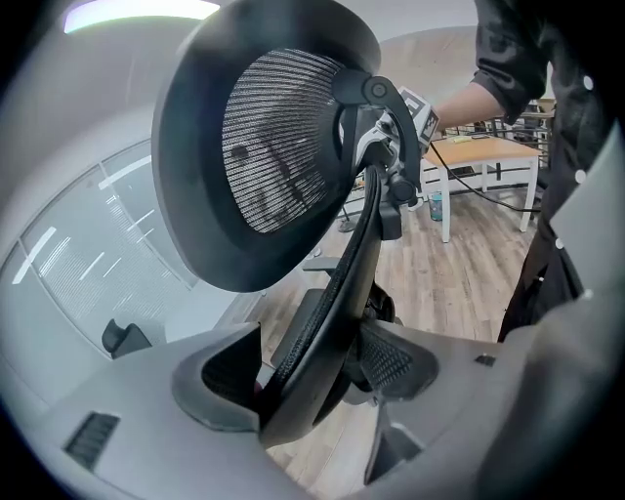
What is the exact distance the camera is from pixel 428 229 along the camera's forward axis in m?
1.23

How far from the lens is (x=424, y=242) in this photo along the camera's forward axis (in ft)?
3.77

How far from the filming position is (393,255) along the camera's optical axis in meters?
1.25

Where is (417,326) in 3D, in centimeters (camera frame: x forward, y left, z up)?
(73.2, -65.5, -46.9)

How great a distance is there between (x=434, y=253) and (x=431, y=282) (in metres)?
0.30

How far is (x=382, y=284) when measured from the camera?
1090 mm

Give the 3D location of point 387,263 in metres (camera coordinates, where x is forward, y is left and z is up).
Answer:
(1.217, -0.674, -0.109)

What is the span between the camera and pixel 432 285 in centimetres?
85.7

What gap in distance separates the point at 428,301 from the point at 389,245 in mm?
684

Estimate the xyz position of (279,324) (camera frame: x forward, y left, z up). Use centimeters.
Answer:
(132.4, 30.7, -71.9)

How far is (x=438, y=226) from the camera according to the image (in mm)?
1180

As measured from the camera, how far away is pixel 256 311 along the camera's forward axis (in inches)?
62.60

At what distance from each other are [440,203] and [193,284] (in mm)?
2555

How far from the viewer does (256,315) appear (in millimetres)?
1530

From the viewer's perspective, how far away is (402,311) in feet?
2.80
